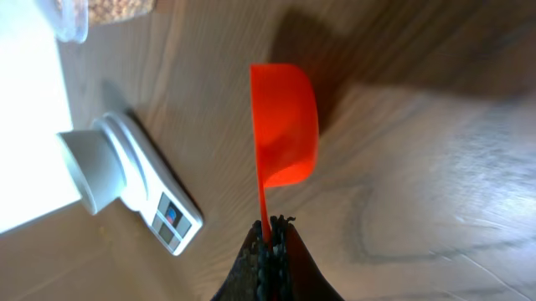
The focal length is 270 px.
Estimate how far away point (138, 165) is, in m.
0.347
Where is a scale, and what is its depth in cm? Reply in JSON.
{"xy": [115, 166], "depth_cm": 35.0}
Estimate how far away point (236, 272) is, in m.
0.068
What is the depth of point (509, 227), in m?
0.115
